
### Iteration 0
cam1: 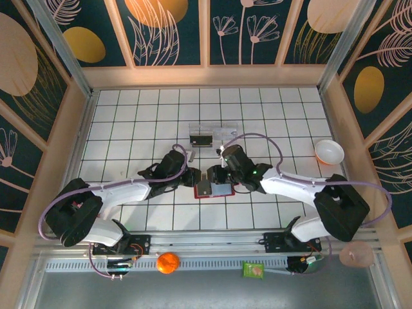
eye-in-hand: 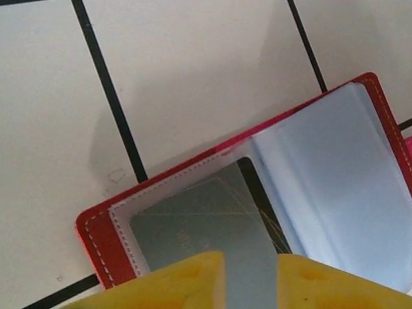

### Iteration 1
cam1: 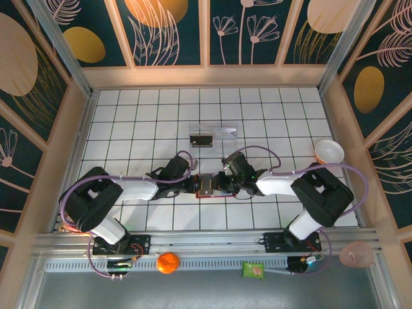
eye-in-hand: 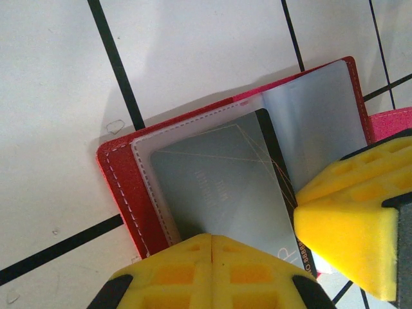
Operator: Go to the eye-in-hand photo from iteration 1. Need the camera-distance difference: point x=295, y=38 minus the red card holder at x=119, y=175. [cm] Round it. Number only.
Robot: 6
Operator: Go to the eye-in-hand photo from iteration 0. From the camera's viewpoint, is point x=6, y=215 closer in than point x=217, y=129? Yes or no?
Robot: Yes
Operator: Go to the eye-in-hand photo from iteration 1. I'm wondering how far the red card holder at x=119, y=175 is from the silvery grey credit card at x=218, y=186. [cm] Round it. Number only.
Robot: 4
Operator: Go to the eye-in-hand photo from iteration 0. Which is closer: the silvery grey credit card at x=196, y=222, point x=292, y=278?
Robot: point x=292, y=278
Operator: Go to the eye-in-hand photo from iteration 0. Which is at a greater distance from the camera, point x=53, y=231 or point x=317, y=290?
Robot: point x=53, y=231
